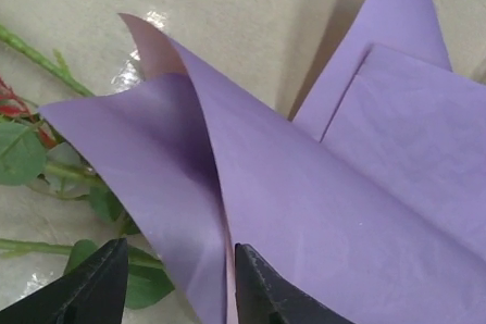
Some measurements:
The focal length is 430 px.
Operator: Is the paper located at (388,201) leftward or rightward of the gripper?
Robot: Right.
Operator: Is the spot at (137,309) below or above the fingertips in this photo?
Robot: Below.
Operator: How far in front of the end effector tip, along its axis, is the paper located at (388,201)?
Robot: Roughly 52 mm.
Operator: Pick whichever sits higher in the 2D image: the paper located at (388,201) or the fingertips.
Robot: The paper located at (388,201).
